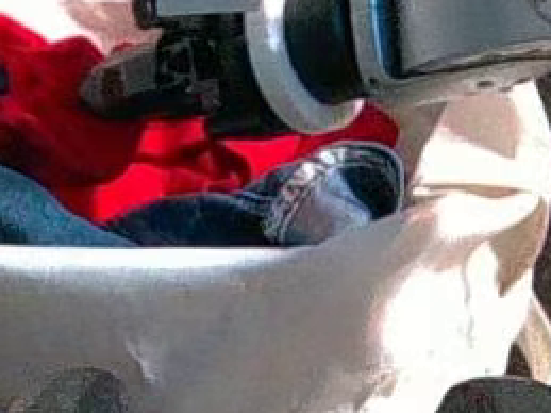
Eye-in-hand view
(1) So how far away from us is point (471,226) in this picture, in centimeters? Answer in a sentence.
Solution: In this image, the depth of point (471,226) is roughly 32.3 centimeters.
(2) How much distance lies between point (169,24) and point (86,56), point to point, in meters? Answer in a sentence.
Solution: The straight-line distance between point (169,24) and point (86,56) is 0.084 meters.
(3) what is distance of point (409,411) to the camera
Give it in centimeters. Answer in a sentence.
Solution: Relative to the camera, point (409,411) sits at a depth of 33.2 centimeters.
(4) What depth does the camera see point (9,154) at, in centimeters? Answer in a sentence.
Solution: Seen from the camera, point (9,154) lies at a depth of 36.8 centimeters.
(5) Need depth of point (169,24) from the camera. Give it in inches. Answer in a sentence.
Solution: Point (169,24) appears at a camera distance of 12.2 inches.
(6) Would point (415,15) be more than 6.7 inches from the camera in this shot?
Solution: Yes
